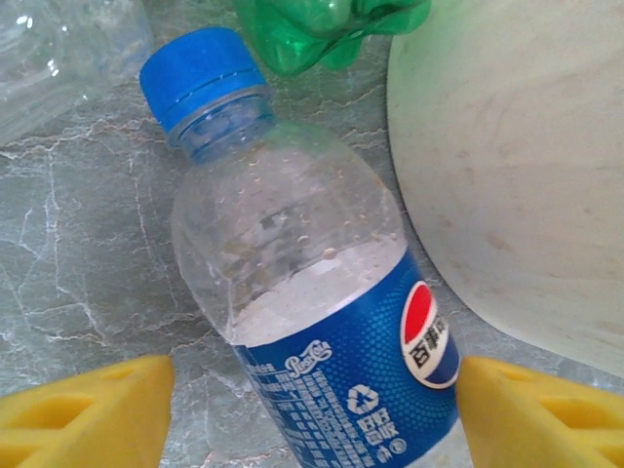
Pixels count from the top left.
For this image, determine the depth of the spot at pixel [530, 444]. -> 64 mm
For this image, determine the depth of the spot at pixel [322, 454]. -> 90 mm
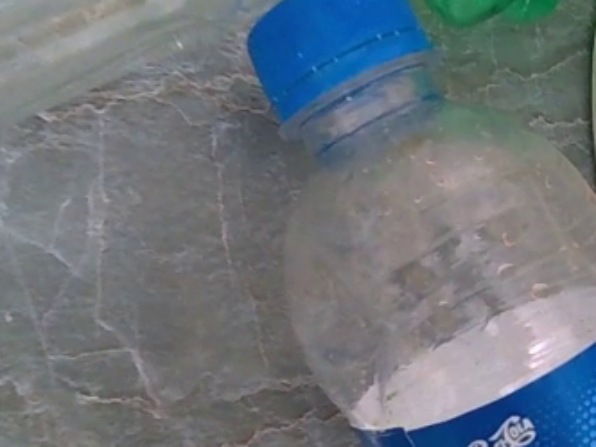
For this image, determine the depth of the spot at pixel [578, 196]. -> 125 mm
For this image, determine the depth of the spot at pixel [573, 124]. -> 174 mm
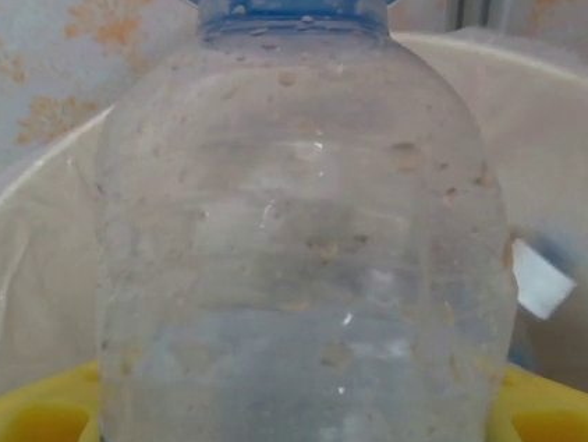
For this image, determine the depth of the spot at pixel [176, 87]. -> 75 mm
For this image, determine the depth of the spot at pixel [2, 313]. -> 198 mm
